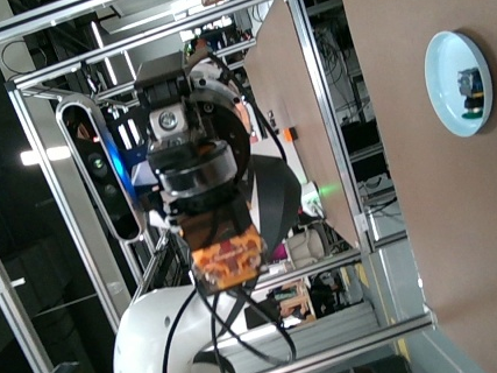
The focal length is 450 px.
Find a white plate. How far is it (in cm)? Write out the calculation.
Location: (452, 54)
Edges: (451, 31), (466, 135)
Size in pixels = √((466 − 451)² + (135 − 31)²) = 105 px
Physical size ≈ 17.9 cm
Distance from the camera = focal length × physical size ÷ size in pixels = 450 × 17.9 ÷ 105 = 76.7 cm
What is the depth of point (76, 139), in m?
0.32
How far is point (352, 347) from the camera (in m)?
1.39
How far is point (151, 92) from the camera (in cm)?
21.9
